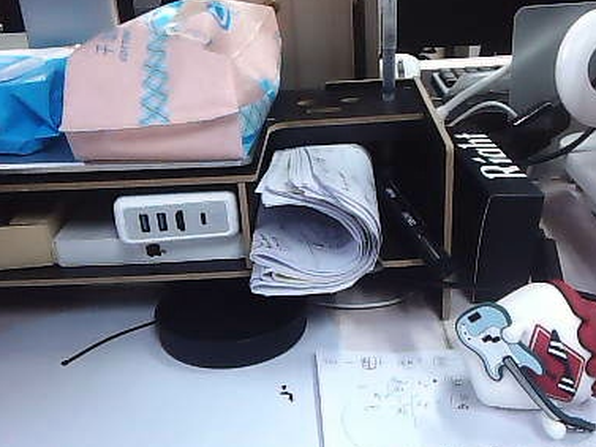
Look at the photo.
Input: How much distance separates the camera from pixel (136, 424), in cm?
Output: Roughly 39.7 centimeters from the viewpoint.
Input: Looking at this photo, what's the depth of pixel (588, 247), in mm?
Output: Maybe 566 millimeters.
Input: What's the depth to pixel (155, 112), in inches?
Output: The camera is 16.8 inches from pixel (155, 112).
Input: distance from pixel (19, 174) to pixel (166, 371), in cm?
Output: Best guess: 15.3 centimeters.
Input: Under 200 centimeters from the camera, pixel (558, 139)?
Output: yes
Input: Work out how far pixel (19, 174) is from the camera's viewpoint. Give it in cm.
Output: 45.2 centimeters.
